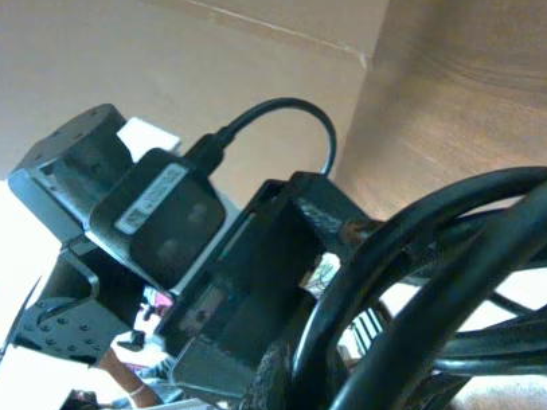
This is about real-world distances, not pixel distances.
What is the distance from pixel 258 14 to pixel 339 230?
0.72 metres

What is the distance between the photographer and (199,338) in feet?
0.62

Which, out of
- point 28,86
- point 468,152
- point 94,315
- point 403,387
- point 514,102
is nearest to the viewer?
point 403,387

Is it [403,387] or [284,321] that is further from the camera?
[284,321]

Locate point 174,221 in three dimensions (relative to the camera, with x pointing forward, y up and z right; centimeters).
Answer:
(17.5, -0.6, -3.8)

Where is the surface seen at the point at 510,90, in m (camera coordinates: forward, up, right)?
(0.428, 0.118, 0.244)

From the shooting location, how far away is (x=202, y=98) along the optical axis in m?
0.86

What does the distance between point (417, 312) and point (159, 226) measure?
0.406ft

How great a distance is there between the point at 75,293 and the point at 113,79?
662 mm

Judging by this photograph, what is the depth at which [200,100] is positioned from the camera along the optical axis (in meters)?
0.86

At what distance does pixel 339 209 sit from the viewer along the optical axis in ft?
0.66

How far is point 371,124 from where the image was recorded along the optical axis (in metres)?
0.79

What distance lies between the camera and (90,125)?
0.24m

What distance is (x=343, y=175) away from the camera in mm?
888

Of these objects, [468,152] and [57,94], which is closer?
[468,152]

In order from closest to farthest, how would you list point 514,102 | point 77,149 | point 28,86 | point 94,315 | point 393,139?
point 77,149
point 94,315
point 514,102
point 393,139
point 28,86

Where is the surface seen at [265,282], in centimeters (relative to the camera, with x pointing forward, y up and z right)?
(20.5, -3.6, -0.3)

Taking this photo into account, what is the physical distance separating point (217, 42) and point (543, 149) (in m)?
0.62

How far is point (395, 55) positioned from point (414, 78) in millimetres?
108

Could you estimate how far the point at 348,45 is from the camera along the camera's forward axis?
84.4 cm

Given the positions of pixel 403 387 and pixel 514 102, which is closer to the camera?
pixel 403 387

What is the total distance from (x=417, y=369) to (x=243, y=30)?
83.9 centimetres

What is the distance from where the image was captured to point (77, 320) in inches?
10.54
